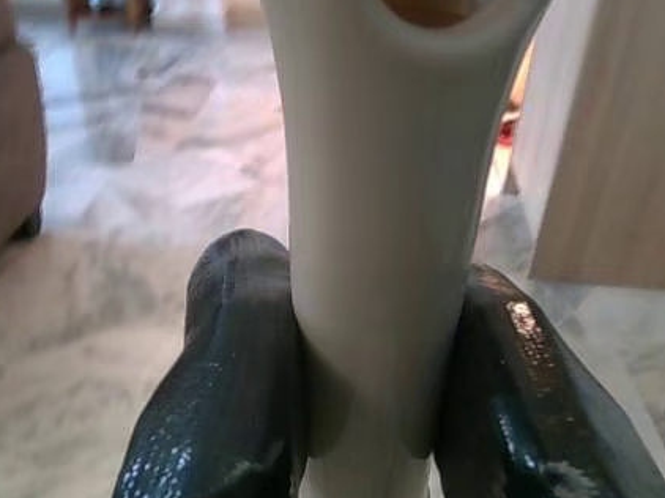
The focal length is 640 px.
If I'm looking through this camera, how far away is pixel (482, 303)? Roughly 8 centimeters from the viewpoint.
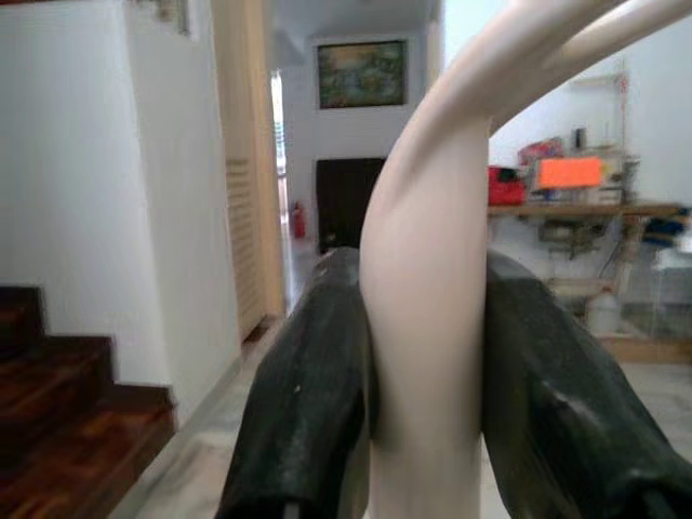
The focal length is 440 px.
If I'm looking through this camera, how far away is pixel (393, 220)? Roughly 7 centimeters from the viewpoint.
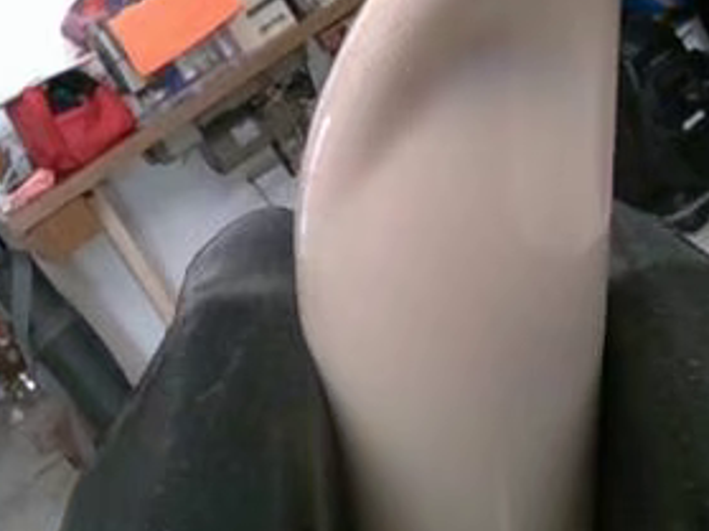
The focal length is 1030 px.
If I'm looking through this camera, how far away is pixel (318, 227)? Roughly 7 centimeters from the viewpoint.
